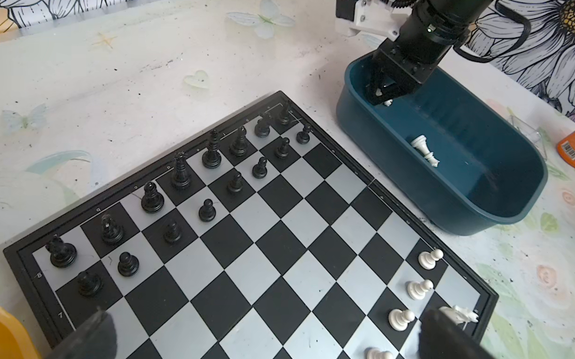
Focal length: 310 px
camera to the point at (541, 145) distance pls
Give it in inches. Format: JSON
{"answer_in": 20.7}
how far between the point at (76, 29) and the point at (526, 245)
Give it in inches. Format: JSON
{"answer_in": 25.3}
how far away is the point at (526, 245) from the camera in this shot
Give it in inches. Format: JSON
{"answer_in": 16.4}
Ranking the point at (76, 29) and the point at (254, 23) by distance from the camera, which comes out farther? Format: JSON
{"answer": "point at (254, 23)"}
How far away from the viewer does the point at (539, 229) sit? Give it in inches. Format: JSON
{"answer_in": 17.2}
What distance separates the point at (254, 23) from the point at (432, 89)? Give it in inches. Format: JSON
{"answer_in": 11.7}
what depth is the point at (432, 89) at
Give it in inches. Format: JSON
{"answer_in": 18.3}
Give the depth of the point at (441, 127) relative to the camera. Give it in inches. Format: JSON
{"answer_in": 18.8}
